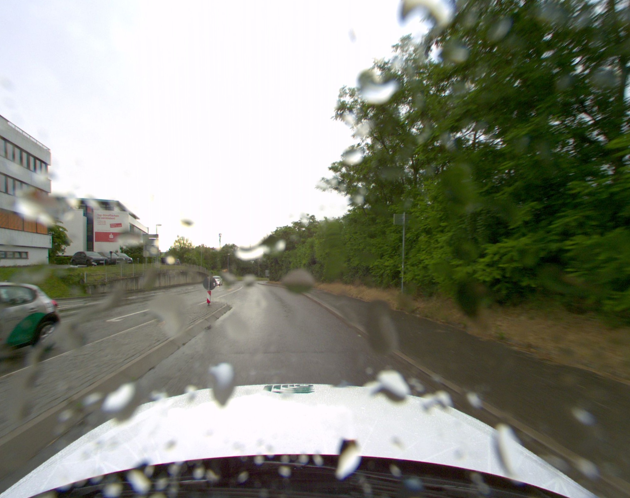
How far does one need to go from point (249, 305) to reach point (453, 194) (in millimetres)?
8952

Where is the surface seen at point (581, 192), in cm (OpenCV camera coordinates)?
(446, -92, 577)

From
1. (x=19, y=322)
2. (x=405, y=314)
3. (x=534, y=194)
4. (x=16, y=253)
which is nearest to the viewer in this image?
(x=19, y=322)

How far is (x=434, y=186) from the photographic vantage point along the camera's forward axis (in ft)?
33.1

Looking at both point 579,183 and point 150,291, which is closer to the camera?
point 579,183

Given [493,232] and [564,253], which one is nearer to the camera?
[564,253]

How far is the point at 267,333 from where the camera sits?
7328 millimetres

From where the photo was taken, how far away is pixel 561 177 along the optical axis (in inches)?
265

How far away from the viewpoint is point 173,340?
239 inches

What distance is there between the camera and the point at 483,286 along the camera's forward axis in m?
8.15

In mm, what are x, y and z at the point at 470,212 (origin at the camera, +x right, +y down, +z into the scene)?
(4161, -945, 8896)

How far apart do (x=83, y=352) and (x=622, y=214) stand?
9.38 m

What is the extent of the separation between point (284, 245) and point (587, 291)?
2085 inches

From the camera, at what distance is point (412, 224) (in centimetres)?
1208

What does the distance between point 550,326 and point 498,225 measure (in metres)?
2.75

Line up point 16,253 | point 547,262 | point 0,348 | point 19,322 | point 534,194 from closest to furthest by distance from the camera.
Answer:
point 0,348 < point 19,322 < point 547,262 < point 534,194 < point 16,253

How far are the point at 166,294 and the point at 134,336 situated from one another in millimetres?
6314

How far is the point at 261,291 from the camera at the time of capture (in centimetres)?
2616

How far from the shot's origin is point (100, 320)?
377 inches

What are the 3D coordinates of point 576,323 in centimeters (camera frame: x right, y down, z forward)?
(462, 134, 592)

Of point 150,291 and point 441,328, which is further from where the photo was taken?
point 150,291

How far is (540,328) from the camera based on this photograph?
611 cm

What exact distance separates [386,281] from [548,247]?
901cm
